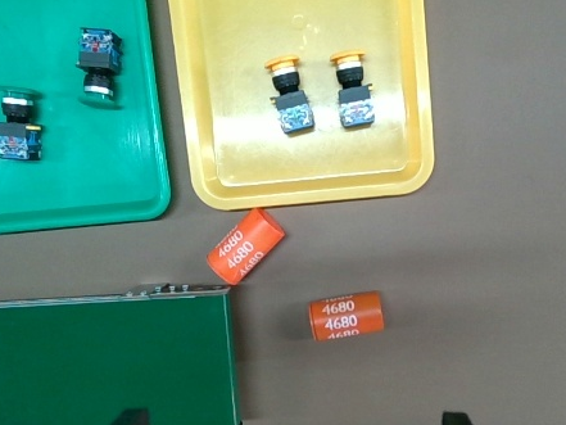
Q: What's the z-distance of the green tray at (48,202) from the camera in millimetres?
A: ~603 mm
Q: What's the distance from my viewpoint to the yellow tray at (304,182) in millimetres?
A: ~566 mm
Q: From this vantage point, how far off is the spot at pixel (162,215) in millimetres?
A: ~588 mm
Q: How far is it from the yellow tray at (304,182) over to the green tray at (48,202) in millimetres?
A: ~298 mm
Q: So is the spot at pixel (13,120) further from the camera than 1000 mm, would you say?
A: nope
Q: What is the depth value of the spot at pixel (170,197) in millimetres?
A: ~570 mm
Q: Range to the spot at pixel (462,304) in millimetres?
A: ~557 mm
